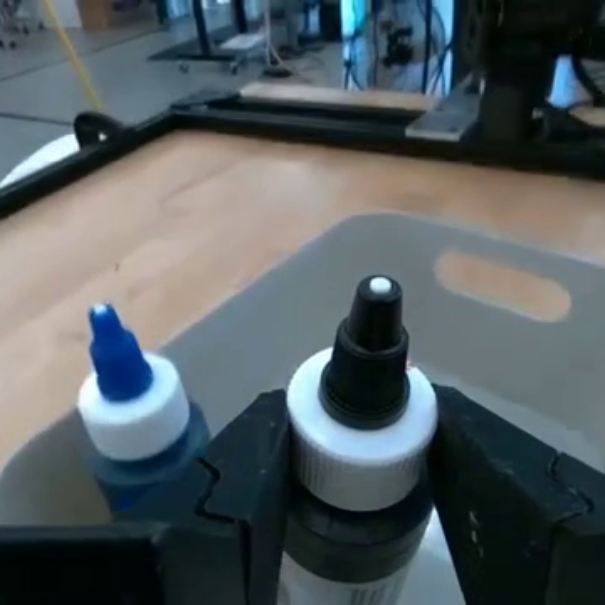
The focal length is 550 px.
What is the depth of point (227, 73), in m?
3.919
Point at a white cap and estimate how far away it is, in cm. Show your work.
Position in the image: (358, 464)
Edges: (291, 418), (425, 449)
Apparent size = sqrt((425 - 291)^2 + (449 - 418)^2) = 138 px
Physical size ≈ 2.3 cm
Distance = focal length * physical size / apparent size = 550 * 2.3 / 138 = 9.2 cm
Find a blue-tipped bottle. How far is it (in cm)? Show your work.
Position in the image: (147, 427)
Edges: (82, 421), (177, 374)
Apparent size = sqrt((177 - 82)^2 + (421 - 374)^2) = 106 px
Physical size ≈ 2.7 cm
Distance = focal length * physical size / apparent size = 550 * 2.7 / 106 = 14.0 cm
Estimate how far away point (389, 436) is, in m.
0.092
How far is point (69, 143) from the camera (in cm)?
128.2
